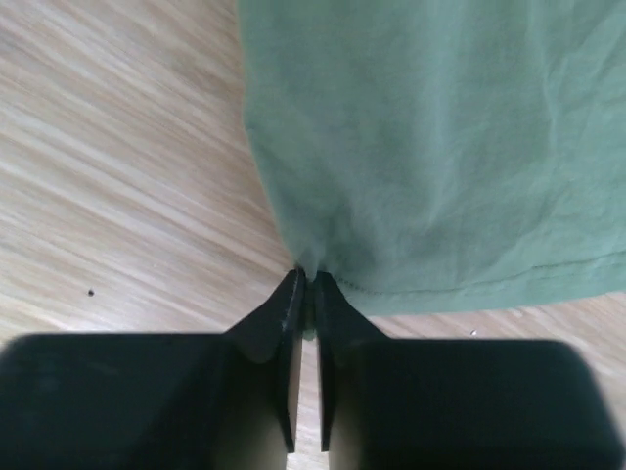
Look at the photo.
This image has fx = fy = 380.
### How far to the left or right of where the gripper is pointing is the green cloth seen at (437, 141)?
I'd say 46 millimeters to the right.

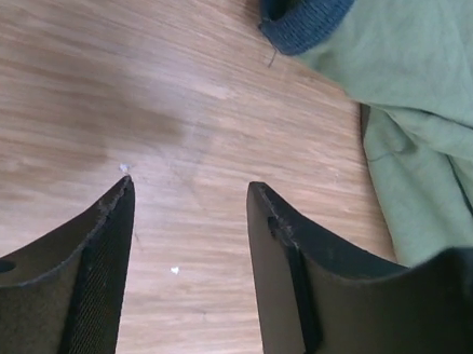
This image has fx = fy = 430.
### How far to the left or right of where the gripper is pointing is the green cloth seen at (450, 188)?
I'd say 139 millimeters to the right.

